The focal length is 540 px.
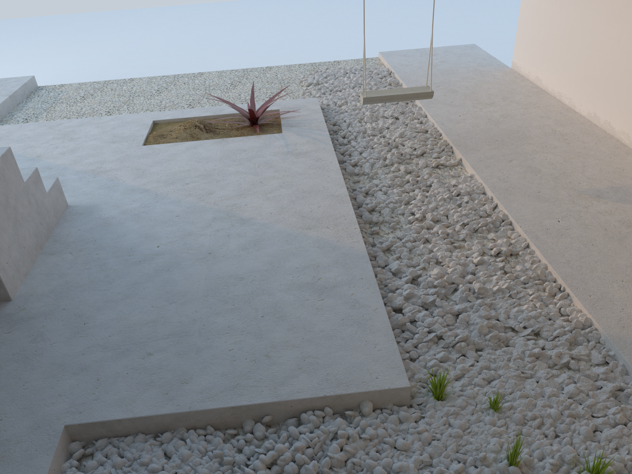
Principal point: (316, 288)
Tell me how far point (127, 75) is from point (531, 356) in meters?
8.30

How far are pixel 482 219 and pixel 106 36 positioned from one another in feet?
35.5

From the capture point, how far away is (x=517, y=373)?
2.02 meters

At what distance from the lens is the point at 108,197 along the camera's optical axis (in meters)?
3.28

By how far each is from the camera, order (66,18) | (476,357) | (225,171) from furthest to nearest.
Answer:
(66,18), (225,171), (476,357)

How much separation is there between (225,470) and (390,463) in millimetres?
532

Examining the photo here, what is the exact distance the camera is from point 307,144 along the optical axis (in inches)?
148

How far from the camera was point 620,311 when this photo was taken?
2.25 m

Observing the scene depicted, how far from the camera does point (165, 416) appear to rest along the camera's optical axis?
1.87 m

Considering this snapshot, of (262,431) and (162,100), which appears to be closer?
(262,431)

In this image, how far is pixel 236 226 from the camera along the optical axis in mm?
2892

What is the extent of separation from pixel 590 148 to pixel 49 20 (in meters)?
13.8

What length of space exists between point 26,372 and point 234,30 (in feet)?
34.2

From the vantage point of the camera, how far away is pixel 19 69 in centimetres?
930

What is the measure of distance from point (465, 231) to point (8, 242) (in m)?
2.23

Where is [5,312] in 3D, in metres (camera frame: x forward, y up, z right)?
(2.39, -0.11, -1.36)

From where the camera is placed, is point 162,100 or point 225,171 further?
point 162,100

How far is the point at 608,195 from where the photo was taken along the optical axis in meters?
3.06

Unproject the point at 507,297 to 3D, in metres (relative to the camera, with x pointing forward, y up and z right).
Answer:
(2.40, -0.04, 0.84)

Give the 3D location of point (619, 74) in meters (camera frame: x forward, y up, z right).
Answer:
(3.59, 1.41, 2.00)

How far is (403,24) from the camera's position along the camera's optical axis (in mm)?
10391

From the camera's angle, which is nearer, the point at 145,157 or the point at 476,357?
the point at 476,357

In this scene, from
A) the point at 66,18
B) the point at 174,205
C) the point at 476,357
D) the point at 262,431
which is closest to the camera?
the point at 262,431
